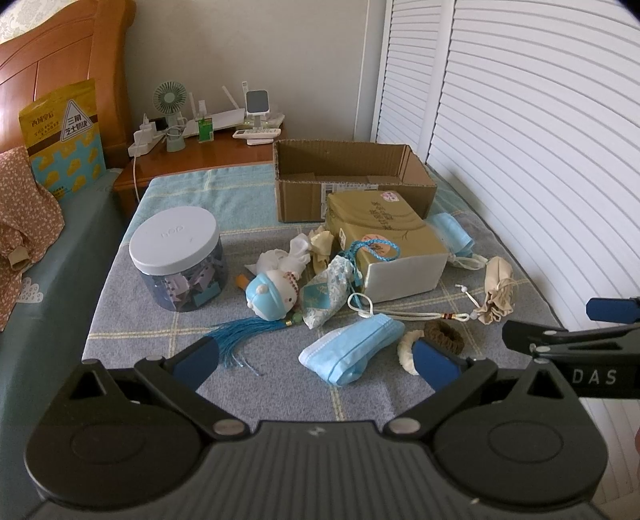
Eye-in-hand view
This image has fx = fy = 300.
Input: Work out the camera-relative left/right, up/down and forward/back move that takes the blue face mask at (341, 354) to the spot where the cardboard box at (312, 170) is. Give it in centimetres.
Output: Left: 2.7 centimeters, up: 23.5 centimeters, forward: 25.5 centimeters
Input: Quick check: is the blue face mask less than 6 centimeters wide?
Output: Yes
